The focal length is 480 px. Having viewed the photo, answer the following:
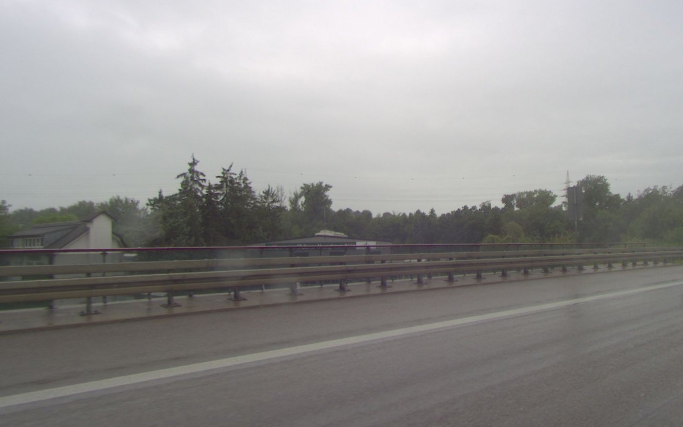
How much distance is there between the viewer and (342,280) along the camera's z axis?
12.6 metres

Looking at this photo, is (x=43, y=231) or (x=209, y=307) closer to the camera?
(x=209, y=307)

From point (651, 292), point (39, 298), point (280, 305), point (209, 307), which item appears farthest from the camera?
point (651, 292)

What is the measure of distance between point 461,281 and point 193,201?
48.5 m

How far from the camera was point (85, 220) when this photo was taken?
191ft

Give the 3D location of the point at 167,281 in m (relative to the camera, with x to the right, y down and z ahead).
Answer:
(-3.14, 1.19, 8.93)

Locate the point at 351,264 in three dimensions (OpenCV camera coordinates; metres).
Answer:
(0.24, 1.17, 11.31)

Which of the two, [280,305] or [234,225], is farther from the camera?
[234,225]

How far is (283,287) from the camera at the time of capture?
37.3ft

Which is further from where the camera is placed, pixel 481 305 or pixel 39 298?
pixel 481 305

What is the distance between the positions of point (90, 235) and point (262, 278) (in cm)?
5484

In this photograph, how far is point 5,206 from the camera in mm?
68926

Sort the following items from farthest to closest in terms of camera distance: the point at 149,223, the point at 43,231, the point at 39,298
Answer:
1. the point at 43,231
2. the point at 149,223
3. the point at 39,298

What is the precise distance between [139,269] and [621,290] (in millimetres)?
11147

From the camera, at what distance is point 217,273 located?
30.8ft

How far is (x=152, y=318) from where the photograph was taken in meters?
8.02

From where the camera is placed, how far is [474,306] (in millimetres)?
9308

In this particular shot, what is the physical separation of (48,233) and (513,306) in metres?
61.7

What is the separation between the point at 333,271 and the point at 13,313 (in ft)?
19.3

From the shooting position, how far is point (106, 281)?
8.29 metres

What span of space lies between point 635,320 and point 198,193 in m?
62.2

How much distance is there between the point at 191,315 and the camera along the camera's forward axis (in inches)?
328

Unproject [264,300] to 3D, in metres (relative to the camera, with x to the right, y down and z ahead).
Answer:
(-1.51, 1.67, 9.58)
